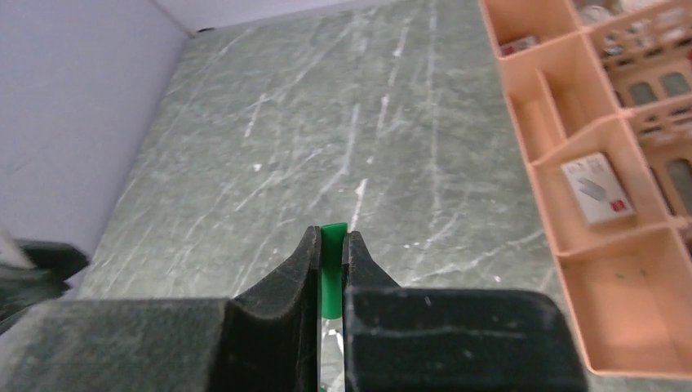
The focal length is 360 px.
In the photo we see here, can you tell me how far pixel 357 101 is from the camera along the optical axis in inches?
18.61

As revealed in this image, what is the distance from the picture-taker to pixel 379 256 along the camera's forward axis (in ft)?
1.259

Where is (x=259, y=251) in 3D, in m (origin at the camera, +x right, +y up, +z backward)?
(-0.122, -0.074, -0.462)

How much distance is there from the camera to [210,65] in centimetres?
67.0

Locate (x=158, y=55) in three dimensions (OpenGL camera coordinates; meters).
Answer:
(-0.397, 0.285, -0.719)

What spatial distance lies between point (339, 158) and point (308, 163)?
1.86 inches

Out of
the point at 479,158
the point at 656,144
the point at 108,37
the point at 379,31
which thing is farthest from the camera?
the point at 108,37

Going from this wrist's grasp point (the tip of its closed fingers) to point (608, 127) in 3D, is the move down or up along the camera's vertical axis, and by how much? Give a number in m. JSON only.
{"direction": "up", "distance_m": 0.067}

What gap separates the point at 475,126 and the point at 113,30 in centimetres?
66.9

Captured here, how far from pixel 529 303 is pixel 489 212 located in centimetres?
33.3

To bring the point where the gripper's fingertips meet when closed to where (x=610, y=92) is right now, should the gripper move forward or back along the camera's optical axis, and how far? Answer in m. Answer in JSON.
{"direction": "forward", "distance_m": 0.099}

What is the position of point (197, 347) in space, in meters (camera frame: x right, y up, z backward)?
(-0.014, -0.014, -0.032)

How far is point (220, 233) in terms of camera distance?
50.4 cm

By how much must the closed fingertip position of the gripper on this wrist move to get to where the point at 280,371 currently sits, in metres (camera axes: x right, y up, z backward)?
(-0.005, -0.008, 0.096)

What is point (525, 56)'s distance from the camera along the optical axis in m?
0.294

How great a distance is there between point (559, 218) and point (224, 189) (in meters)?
0.440

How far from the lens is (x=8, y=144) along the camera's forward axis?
537 millimetres

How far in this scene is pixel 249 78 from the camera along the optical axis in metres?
0.600

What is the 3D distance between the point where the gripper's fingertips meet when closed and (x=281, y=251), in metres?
0.313

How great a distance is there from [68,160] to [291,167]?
42.4 centimetres

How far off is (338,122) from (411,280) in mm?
232

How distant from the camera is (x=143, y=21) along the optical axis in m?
0.685

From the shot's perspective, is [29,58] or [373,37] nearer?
[373,37]

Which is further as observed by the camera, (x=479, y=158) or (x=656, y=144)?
(x=479, y=158)

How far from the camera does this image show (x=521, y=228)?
32.9 centimetres

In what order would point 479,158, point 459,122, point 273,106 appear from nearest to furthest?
1. point 479,158
2. point 459,122
3. point 273,106

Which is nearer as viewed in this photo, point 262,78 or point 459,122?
point 459,122
